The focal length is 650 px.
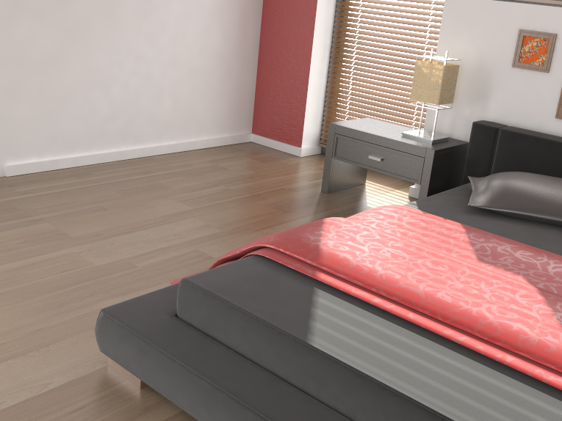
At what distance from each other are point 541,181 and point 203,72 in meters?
2.47

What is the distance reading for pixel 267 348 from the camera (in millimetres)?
1697

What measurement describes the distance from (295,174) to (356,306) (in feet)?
8.02

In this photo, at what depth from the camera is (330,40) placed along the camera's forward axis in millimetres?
4546

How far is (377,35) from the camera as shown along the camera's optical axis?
426 centimetres

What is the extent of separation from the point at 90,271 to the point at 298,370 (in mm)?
1251

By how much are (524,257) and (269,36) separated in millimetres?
2968

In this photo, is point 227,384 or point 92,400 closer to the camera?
point 227,384

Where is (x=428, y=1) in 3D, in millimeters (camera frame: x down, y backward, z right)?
(-1300, -3974, 918)

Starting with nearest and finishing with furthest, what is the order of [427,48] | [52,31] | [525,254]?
[525,254], [52,31], [427,48]

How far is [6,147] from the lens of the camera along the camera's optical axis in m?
3.56

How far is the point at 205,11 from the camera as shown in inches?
169

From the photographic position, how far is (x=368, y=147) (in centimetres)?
362

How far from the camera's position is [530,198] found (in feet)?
8.89

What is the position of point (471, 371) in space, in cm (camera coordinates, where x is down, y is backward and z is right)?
(39, -156, 46)

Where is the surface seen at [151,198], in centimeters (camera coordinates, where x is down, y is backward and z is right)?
(-7, -349, -68)

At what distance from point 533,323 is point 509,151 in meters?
1.80

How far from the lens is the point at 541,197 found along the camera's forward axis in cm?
271

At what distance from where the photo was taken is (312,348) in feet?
5.26

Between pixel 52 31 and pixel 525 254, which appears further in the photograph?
pixel 52 31

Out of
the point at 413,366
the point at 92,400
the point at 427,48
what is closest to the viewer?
the point at 413,366

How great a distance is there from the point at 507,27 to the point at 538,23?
17cm
